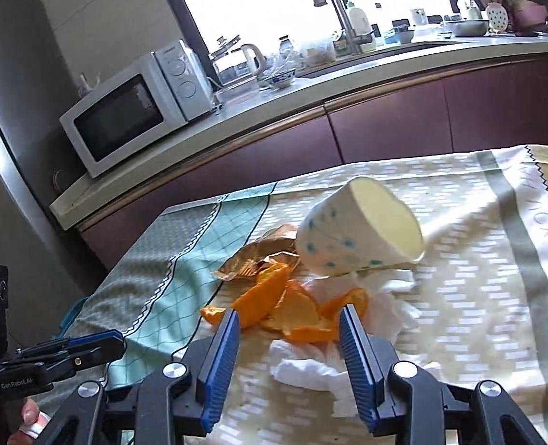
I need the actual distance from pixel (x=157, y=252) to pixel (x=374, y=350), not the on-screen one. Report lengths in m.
Around 0.378 m
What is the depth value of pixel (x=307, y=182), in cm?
Around 38.8 cm
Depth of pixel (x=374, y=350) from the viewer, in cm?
Around 8.5 cm
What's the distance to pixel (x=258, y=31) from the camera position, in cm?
Around 109.1 cm
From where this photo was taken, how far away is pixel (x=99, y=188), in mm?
Around 661 mm
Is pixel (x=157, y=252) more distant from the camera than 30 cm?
Yes
